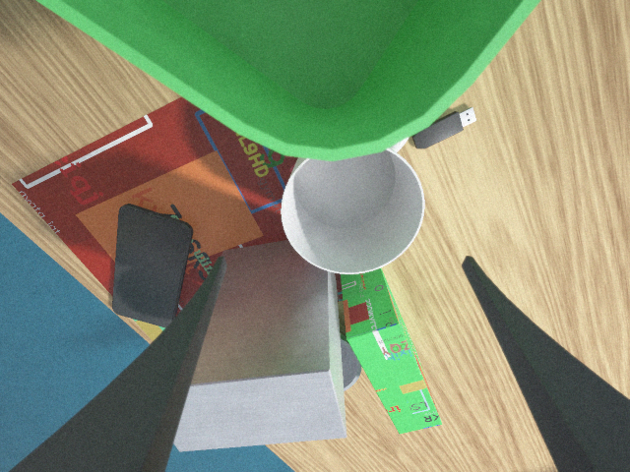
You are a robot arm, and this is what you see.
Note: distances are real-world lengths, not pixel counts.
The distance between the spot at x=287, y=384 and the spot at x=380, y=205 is 183mm.
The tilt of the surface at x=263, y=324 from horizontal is 90 degrees.
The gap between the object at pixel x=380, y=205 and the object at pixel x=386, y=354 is 49mm.
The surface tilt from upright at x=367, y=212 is 90 degrees.
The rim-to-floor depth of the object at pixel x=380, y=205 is 81mm.
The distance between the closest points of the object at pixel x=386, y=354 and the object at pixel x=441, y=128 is 122mm.
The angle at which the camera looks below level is 63 degrees.
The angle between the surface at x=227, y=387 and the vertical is 90 degrees.
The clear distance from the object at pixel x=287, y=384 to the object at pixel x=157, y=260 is 36mm.
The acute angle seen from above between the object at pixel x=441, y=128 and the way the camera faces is 60 degrees.
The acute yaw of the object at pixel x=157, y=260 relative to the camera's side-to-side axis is 69 degrees.
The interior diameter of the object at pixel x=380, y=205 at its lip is 96mm.
